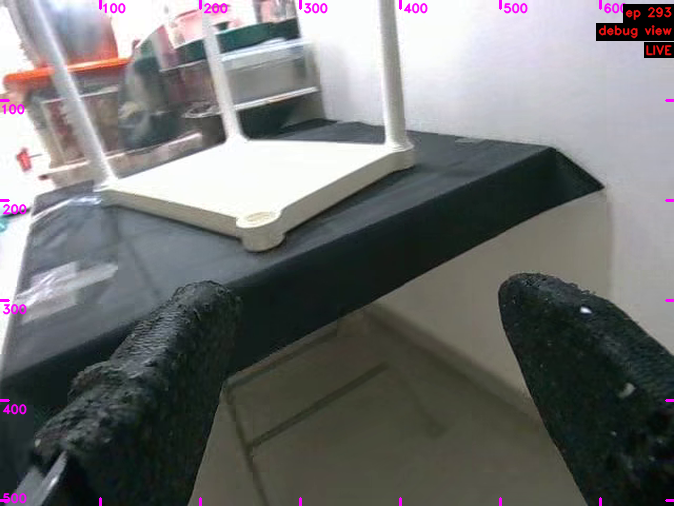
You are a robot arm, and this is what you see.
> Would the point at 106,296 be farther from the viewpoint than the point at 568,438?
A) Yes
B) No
A
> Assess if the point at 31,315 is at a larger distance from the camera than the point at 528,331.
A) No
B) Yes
B
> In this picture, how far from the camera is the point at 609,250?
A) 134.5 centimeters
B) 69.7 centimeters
B
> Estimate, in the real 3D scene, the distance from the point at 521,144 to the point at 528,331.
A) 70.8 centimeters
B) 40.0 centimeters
A
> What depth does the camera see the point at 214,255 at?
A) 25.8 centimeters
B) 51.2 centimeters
B
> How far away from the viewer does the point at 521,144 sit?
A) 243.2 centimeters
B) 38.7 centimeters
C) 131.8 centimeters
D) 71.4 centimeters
D
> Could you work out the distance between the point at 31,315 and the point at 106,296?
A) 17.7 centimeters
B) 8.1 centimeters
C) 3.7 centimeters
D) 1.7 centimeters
B
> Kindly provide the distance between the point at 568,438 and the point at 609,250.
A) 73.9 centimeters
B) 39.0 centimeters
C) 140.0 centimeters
A
